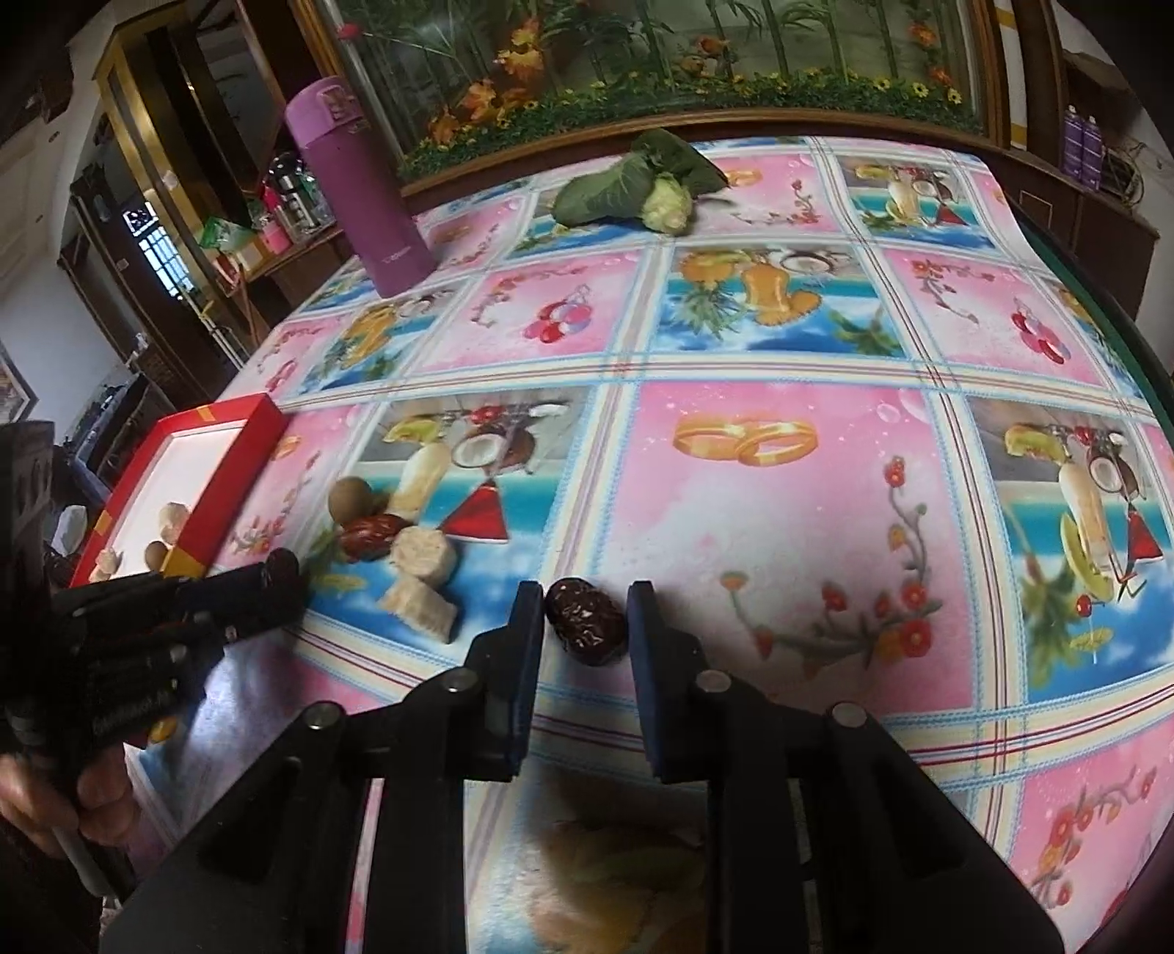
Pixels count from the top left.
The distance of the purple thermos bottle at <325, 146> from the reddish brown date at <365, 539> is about 32.5 cm.
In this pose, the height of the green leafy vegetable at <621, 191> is 5.3 cm.
